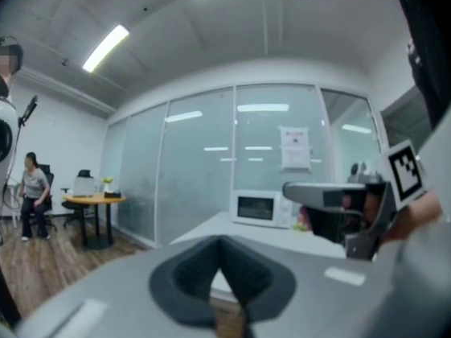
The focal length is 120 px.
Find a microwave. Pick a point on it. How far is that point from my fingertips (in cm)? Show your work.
Where the fingertips would meet: pixel (225, 231), depth ~ 11.0 cm
Microwave: pixel (258, 207), depth ~ 81.1 cm
Ahead = object depth - fingertip depth = 81.1 - 11.0 = 70.1 cm
Right of the fingertips ~ 28.4 cm
Down from the fingertips ~ 16.5 cm
Distance = sqrt(ahead**2 + right**2 + down**2) = sqrt(70.1**2 + 28.4**2 + 16.5**2) = 77.4 cm
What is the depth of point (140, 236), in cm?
165.9
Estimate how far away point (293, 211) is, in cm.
104.3
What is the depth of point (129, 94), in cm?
216.0
